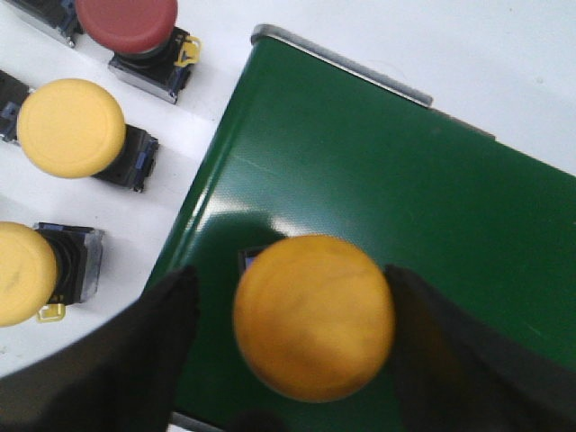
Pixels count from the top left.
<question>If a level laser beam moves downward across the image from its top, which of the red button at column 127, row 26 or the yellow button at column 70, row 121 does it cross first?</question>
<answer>The red button</answer>
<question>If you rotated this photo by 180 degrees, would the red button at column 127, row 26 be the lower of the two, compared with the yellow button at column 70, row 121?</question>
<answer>Yes</answer>
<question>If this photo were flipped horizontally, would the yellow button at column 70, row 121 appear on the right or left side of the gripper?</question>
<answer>Right</answer>
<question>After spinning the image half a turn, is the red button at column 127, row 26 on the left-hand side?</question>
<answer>No</answer>
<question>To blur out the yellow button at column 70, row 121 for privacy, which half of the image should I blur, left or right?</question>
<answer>Left</answer>
